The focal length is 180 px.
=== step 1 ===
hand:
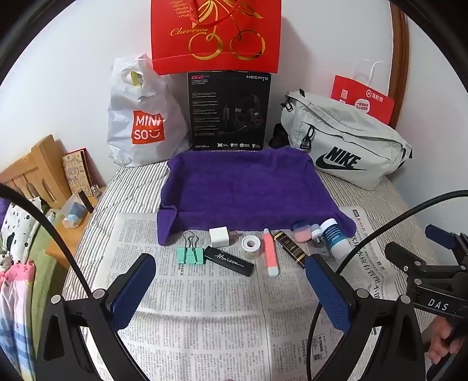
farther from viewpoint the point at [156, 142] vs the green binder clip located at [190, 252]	The point at [156, 142].
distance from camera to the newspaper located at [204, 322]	20 cm.
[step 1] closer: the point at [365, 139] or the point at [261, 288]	The point at [261, 288].
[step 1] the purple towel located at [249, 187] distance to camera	39 cm.
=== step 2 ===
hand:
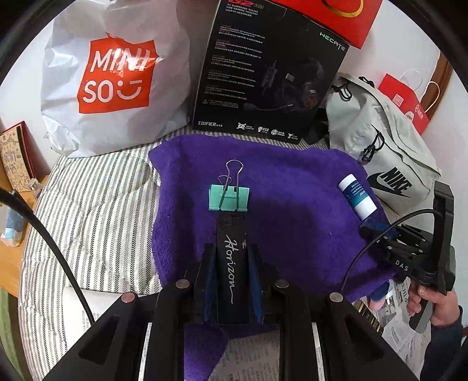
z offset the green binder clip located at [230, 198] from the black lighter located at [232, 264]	8 cm.
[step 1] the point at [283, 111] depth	47 cm.
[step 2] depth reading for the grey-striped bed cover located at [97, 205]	16 cm.
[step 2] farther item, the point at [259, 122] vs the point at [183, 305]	The point at [259, 122].
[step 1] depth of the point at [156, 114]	34 cm.
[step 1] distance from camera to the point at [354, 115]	37 cm.
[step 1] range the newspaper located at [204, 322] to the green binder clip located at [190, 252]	11 cm.
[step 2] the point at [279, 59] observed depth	19 cm.
